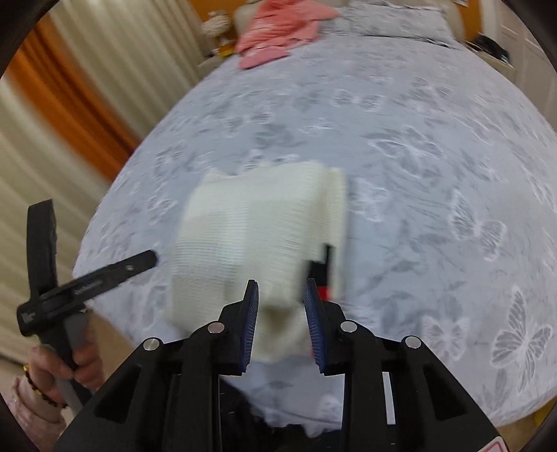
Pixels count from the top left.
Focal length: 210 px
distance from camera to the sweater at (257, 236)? 0.241 m
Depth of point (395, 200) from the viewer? 0.290 m
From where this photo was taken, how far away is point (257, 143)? 0.457 m
